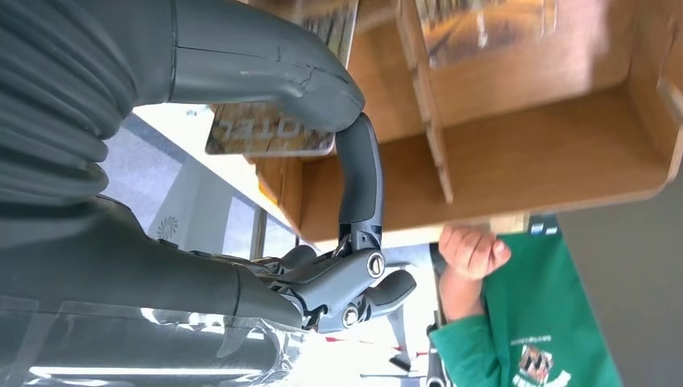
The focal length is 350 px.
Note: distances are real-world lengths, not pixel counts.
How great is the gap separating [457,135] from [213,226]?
125.6 centimetres

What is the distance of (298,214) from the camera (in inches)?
9.68

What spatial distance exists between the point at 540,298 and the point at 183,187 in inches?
47.22

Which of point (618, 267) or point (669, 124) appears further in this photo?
point (618, 267)

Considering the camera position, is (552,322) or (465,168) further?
(552,322)

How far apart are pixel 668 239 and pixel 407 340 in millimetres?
3365

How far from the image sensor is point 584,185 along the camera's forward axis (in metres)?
0.19

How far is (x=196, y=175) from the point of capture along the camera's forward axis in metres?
1.31

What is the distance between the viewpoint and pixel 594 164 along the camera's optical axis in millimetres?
192

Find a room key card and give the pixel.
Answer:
(269,135)

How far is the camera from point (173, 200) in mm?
1302

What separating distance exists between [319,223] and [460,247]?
37.4 centimetres

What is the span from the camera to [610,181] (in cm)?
18.5

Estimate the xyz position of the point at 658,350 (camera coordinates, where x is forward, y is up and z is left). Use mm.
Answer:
(243, -107, -224)

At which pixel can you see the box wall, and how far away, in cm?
[548,160], 20.3 cm

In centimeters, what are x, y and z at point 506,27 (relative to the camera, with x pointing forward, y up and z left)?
(17.8, 8.8, -8.6)

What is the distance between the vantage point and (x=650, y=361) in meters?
0.24

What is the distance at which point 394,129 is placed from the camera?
235 mm

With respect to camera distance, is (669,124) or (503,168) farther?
(503,168)
